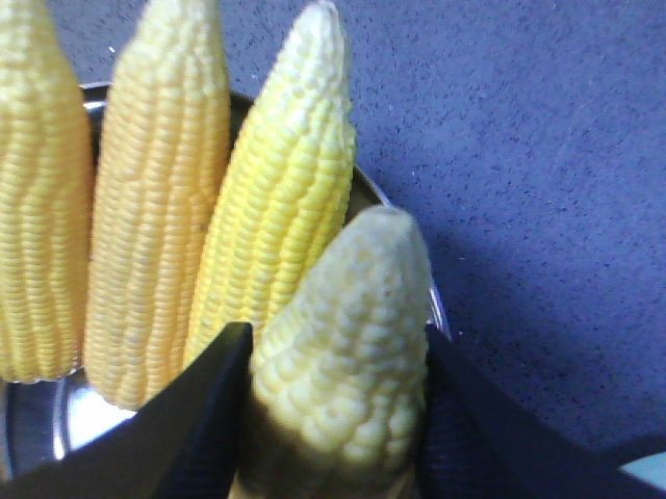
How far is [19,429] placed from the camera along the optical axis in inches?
10.13

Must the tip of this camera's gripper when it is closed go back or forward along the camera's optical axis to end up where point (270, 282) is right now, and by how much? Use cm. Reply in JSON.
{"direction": "forward", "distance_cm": 5.9}

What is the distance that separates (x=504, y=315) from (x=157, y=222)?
8.40 inches

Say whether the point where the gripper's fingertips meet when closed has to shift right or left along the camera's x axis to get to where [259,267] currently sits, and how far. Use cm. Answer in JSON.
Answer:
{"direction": "left", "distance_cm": 2.5}

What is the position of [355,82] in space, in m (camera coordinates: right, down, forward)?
(0.015, -0.106, 0.362)

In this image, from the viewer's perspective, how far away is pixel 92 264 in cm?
20.3

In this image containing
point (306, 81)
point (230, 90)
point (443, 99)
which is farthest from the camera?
point (443, 99)

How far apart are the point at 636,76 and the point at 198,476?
1.291ft

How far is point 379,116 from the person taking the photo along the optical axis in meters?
0.364

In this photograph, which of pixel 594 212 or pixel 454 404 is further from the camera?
pixel 594 212

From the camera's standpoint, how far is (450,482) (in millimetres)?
89

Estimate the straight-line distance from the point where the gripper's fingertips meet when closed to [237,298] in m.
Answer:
0.071

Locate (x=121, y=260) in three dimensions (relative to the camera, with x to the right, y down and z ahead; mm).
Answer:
(-80, 9, 196)

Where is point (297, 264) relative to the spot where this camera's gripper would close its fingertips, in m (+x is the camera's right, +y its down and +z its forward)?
(-0.013, -0.020, 0.056)

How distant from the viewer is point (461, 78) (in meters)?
0.369

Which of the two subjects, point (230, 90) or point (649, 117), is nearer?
point (230, 90)

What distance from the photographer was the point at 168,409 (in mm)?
81

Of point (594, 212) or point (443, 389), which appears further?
point (594, 212)

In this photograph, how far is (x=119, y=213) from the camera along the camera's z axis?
18.4 centimetres

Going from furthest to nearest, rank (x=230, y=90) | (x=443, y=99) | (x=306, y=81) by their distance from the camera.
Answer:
(x=443, y=99), (x=230, y=90), (x=306, y=81)

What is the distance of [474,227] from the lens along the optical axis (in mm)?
331

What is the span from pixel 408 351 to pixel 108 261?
5.65 inches

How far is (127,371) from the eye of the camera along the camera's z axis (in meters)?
0.215

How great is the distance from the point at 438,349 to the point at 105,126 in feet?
0.433

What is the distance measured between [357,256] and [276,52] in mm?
323

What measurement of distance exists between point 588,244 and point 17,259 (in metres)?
0.302

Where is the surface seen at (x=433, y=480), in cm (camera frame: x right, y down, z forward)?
(1.9, 4.6, 9.9)
